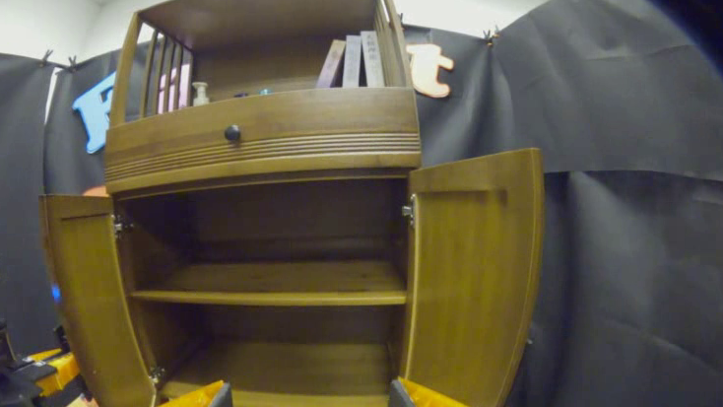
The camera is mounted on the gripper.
<question>Of pixel <287, 188> and pixel <122, 205>, which lies nearer to the camera?</question>
<answer>Pixel <122, 205></answer>
<question>Give me the range from the camera to pixel <153, 225>. Use cm.</question>
<answer>59.9cm</answer>
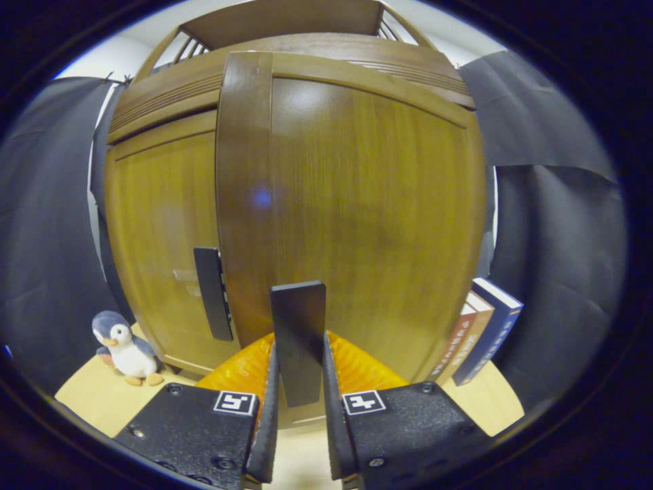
<question>Of pixel <201, 111> and pixel <169, 289>, which lies nearer to the camera?</question>
<answer>Pixel <201, 111></answer>
<question>Give me the range from the camera to pixel <165, 242>. Use cm.</question>
<answer>24.0cm</answer>
